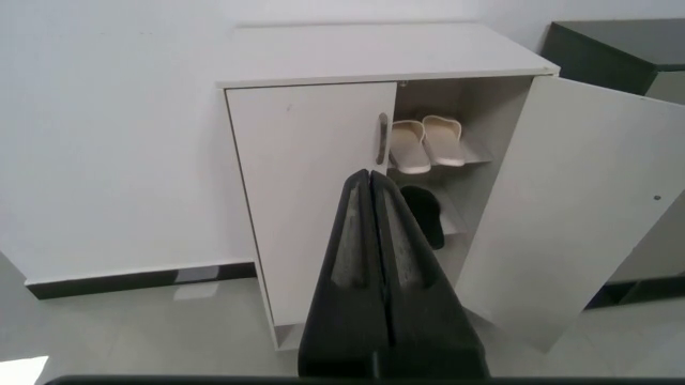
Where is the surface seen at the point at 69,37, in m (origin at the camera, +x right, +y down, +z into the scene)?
(-0.491, -0.289, 0.622)

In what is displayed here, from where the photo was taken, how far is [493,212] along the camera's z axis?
714 mm

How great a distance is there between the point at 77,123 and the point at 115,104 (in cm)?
9.4

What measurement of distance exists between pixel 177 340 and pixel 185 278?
185 millimetres

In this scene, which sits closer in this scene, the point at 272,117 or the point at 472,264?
the point at 272,117

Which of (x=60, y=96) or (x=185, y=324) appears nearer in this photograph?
(x=60, y=96)

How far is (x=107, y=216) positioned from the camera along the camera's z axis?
875 mm

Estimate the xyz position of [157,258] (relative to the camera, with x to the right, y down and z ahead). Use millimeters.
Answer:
(-524, 174, 992)

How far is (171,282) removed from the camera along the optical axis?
3.450ft

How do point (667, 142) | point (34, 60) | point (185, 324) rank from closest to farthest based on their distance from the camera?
point (667, 142), point (34, 60), point (185, 324)

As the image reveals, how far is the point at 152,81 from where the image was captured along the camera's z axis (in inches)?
27.30

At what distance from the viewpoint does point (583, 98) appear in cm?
52.8

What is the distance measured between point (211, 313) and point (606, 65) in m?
1.102

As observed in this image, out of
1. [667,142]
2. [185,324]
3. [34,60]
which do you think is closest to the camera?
[667,142]

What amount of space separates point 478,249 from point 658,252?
551mm

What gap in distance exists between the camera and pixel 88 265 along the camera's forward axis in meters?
0.968

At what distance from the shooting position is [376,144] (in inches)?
22.58

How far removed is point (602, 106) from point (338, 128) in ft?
1.309

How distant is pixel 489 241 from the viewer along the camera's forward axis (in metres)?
0.747

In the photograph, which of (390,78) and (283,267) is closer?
(390,78)

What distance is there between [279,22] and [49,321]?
1019 mm

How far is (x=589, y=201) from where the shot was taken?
591mm

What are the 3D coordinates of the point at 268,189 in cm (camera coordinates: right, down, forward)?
(-12.5, -1.3, 59.9)
